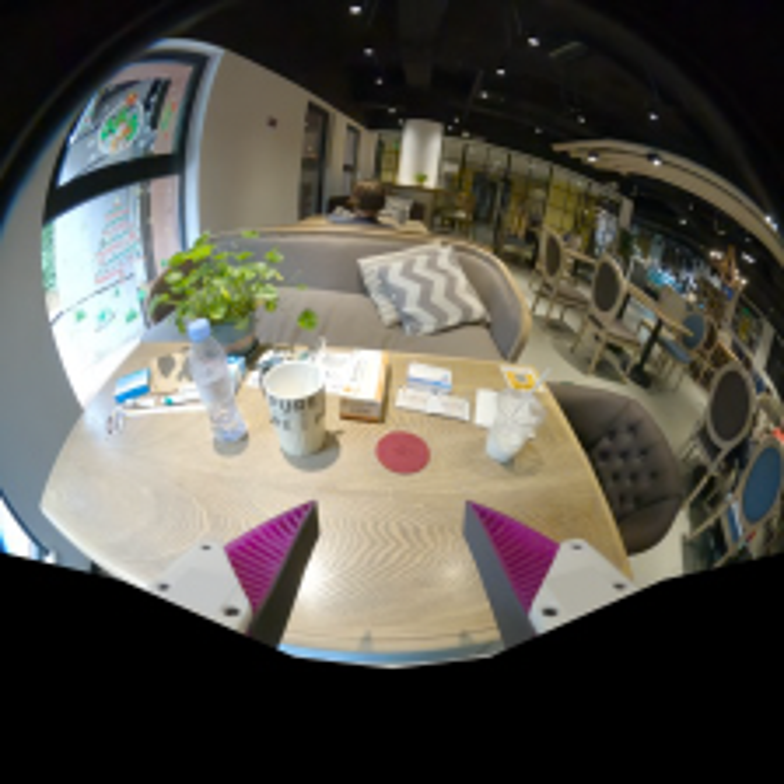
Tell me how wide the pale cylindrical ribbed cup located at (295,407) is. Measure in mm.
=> Around 76mm, I'd say.
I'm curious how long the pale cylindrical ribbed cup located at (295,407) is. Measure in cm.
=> About 14.9cm, I think.
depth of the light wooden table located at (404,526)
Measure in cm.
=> The light wooden table located at (404,526) sits about 40.0cm away.
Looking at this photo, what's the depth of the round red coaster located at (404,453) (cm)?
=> The depth is 50.9cm.
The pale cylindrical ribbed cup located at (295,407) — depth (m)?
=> About 0.402m.
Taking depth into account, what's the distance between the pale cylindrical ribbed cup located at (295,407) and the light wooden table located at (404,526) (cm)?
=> Roughly 22.4cm in a straight line.
